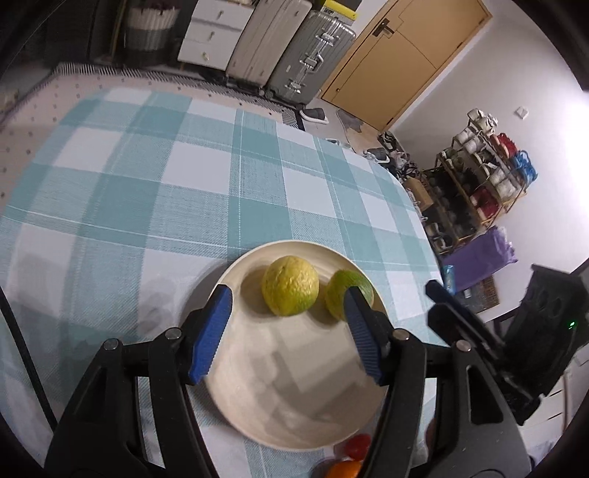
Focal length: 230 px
**Please give distance of pixel 146,117 from pixel 338,334. (Unit: inches) Roughly is fine.**
14 inches.

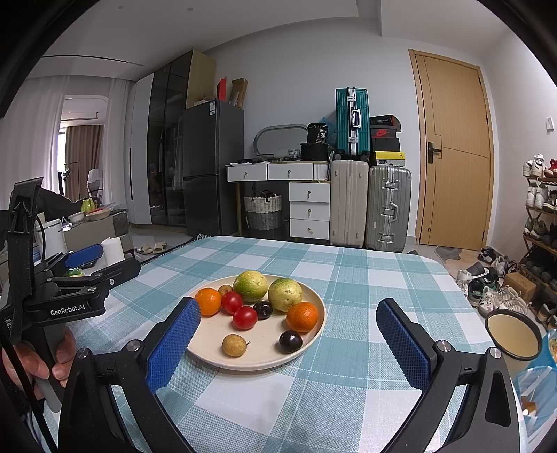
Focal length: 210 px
**Please give distance of pixel 384,406 from pixel 222,115. (Unit: inches) Roughly is fine.**
89 inches.

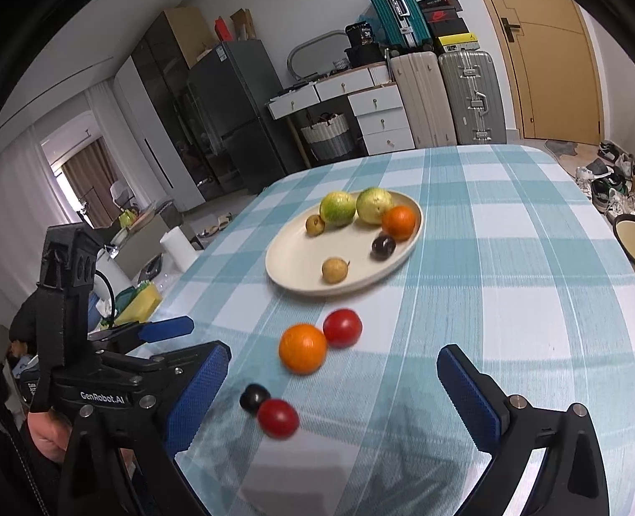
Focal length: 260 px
**Please give distance of pixel 271,298 from pixel 222,157. (Unit: inches) Roughly is fine.**
98 inches.

